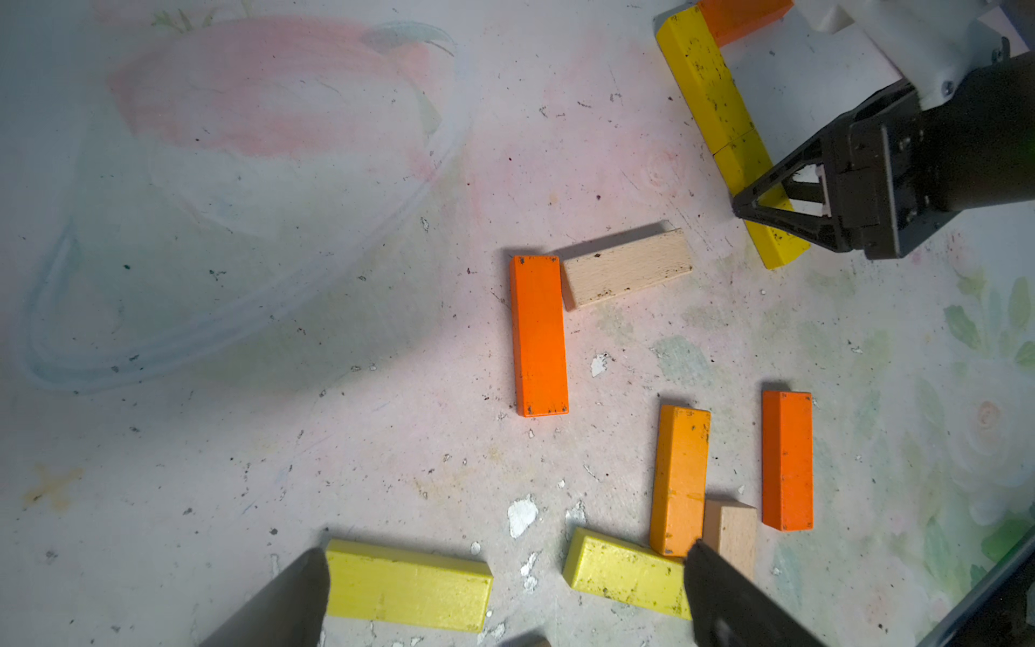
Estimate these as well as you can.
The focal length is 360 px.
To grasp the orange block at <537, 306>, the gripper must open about 0.030 metres.
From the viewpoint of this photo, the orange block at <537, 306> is 0.212 metres away.
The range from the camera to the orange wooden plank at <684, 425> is 0.230 metres.
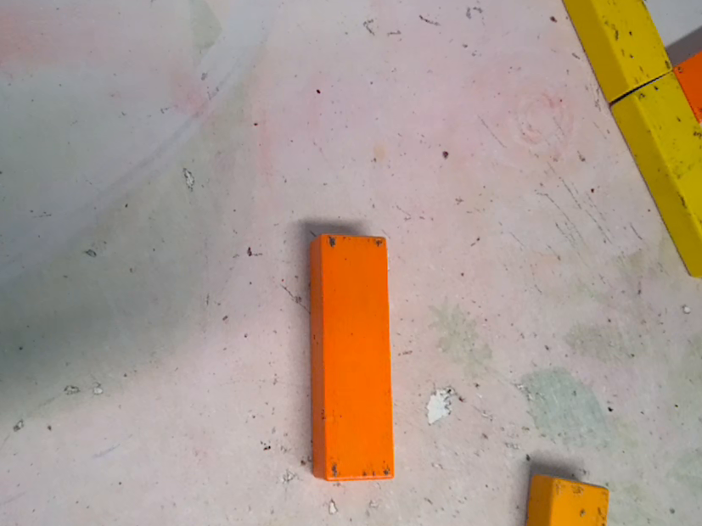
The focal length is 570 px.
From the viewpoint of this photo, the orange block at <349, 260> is 0.221 metres away.
